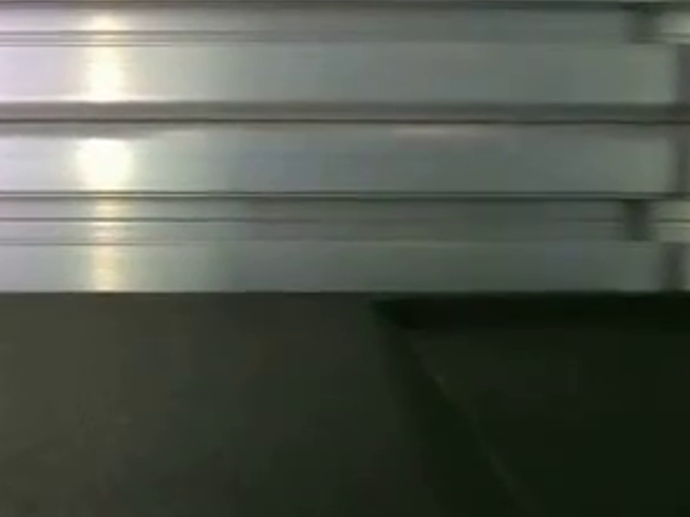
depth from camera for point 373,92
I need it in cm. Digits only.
20.8

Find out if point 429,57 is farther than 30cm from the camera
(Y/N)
N.

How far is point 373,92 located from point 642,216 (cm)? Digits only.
7.0

